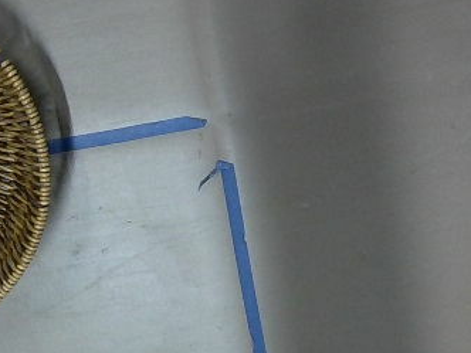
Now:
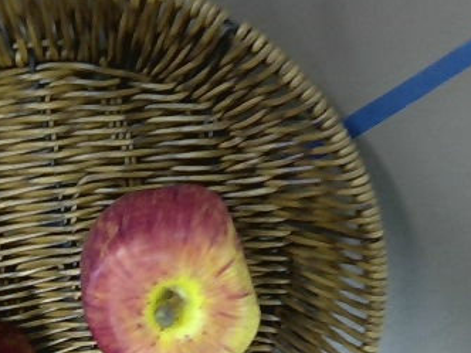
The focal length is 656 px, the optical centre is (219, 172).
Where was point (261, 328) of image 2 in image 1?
out of view
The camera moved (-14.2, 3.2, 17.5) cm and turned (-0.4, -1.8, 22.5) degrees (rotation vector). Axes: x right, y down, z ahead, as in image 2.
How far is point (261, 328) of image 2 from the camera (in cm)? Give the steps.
Match in image 1: out of view, so can't triangulate
Estimated depth ≈ 28.4 cm
